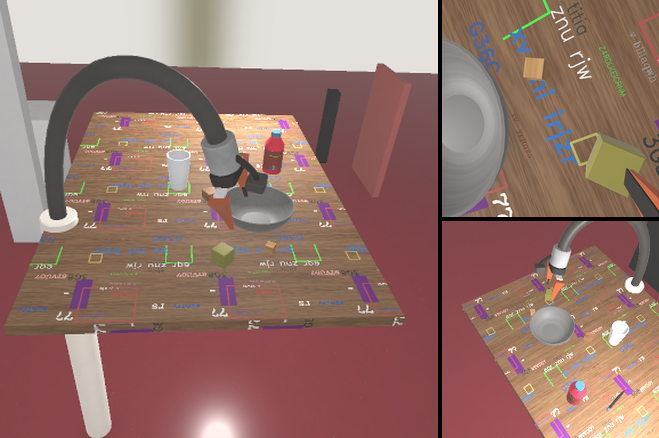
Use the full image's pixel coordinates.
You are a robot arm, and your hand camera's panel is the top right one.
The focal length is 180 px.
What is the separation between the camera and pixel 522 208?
21.2 centimetres

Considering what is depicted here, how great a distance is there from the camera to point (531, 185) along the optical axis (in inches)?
8.21

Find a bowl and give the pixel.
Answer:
(449, 123)

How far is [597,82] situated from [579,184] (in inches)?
4.45

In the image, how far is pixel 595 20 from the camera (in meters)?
0.189

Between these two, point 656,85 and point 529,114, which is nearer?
point 656,85

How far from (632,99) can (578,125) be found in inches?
2.42

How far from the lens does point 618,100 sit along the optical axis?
0.186 metres

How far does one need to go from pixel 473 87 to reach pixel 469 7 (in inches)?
4.09

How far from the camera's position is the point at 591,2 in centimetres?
18.9

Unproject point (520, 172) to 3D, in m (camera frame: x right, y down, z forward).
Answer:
(-0.037, 0.077, 0.211)

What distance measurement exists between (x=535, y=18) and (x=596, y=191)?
0.205 metres

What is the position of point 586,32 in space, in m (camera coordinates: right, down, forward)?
(0.039, -0.082, 0.191)

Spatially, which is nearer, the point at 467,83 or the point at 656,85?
the point at 656,85

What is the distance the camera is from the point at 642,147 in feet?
0.598

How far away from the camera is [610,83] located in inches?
7.37

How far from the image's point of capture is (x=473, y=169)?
0.211m

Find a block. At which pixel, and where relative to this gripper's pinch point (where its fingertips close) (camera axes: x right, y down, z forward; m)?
(535, 69), offset (-0.003, -0.076, 0.087)
